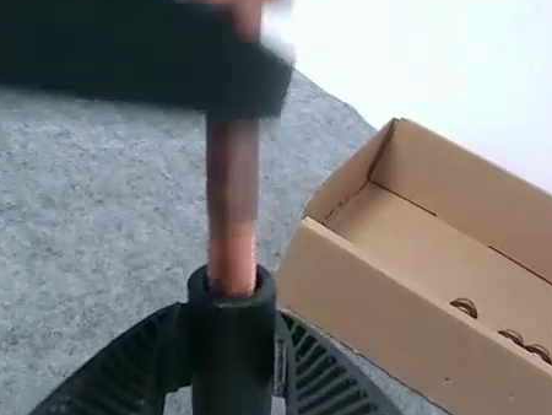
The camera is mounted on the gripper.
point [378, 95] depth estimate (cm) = 56.6
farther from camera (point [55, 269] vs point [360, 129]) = point [360, 129]
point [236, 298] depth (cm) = 11.4
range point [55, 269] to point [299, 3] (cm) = 40.7
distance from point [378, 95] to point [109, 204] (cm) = 31.1
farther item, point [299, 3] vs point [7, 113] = point [299, 3]
